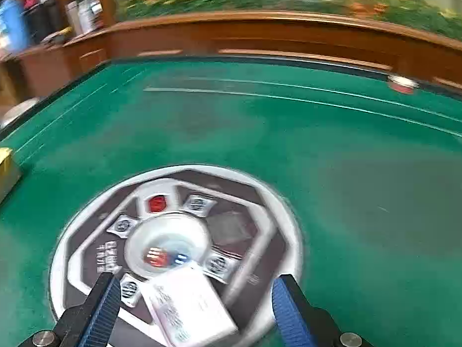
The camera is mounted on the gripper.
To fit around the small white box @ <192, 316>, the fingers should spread 3.6 cm.
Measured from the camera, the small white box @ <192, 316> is 14.9 cm away.
